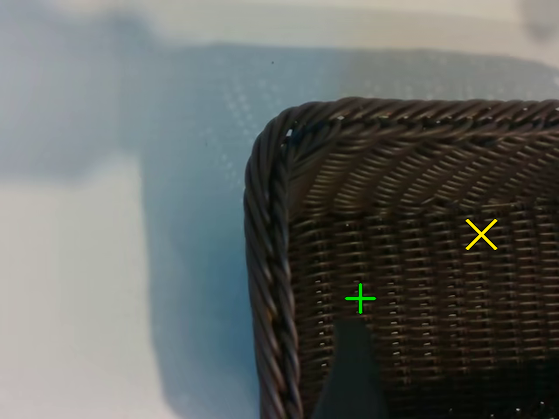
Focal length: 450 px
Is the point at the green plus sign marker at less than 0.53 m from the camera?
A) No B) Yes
B
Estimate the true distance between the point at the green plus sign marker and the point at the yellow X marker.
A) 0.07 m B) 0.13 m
A
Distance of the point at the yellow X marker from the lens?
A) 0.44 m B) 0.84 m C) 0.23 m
C
